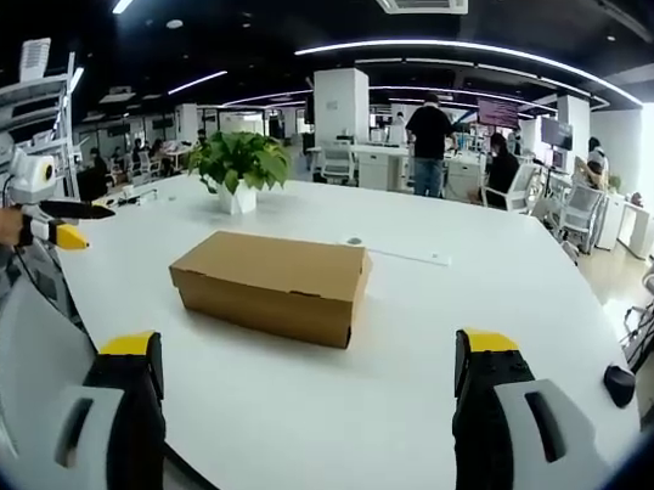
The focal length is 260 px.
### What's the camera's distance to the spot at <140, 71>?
302.8 cm

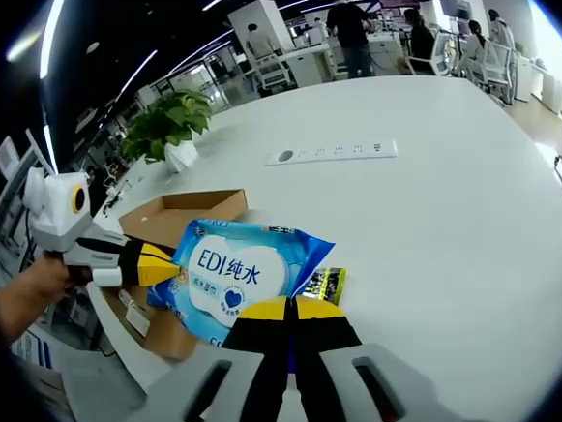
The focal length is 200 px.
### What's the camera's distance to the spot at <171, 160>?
65.8 cm

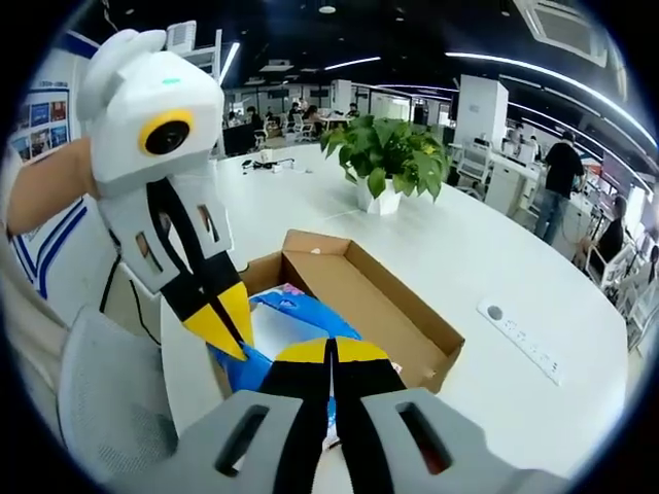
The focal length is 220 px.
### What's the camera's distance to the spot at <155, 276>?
8.9 cm

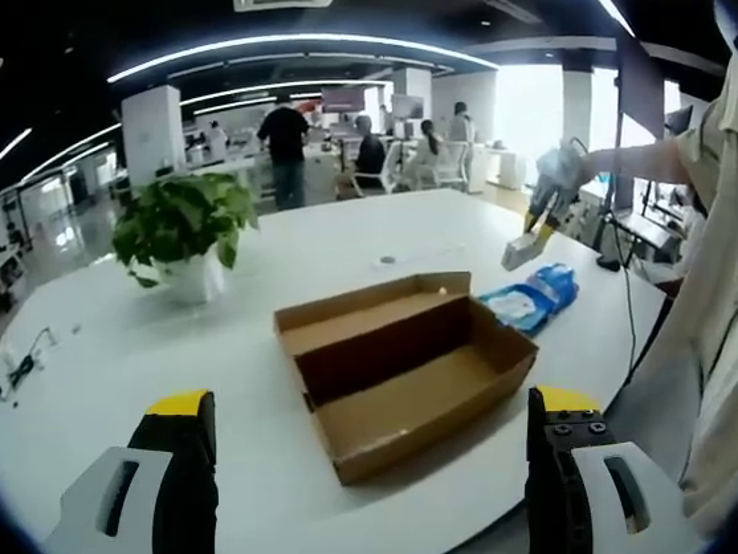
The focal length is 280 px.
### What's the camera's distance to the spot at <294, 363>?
32.2 cm

